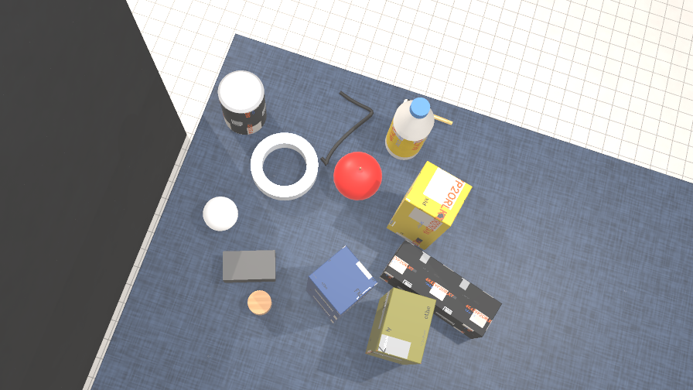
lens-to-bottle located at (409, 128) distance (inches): 41.5
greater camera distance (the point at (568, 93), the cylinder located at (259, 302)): point at (568, 93)
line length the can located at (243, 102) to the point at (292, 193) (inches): 6.8
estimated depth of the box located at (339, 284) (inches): 36.9
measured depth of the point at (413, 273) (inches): 41.6
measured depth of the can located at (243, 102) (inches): 41.9
